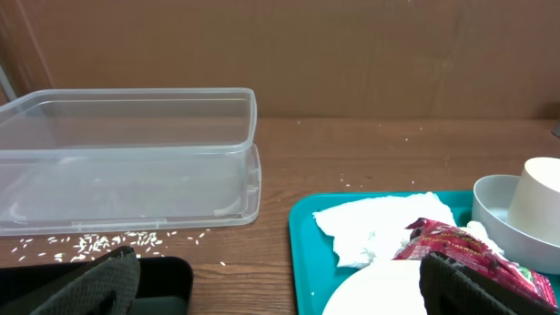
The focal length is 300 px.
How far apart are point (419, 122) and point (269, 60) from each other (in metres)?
0.329

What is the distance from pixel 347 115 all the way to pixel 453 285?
1.836ft

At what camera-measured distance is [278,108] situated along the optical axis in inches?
23.93

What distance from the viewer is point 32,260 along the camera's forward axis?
0.295 m

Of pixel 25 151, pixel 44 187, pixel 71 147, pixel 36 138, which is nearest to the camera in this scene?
pixel 25 151

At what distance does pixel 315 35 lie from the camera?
0.534 meters

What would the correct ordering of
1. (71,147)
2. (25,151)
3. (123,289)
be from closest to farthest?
(123,289) < (25,151) < (71,147)

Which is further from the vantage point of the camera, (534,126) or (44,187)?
(534,126)

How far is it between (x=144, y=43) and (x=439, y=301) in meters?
0.612

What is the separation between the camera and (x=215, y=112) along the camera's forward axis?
46.2 centimetres

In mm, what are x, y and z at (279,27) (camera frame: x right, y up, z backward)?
(-2, 231, -527)

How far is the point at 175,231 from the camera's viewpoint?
0.333 metres

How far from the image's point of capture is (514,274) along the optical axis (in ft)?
0.823

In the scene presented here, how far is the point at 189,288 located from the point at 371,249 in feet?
0.558

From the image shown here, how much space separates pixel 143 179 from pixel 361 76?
0.441 meters

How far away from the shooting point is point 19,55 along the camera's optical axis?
57.9 cm

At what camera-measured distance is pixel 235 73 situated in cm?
57.1

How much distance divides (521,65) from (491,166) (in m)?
0.263

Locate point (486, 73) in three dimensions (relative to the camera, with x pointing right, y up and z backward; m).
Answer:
(0.409, 0.167, -0.577)

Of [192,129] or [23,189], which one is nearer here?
[23,189]

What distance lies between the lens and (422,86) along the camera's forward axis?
587 millimetres

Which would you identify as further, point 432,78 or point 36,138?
point 432,78

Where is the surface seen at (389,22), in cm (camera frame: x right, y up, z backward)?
(19.5, 24.2, -52.4)
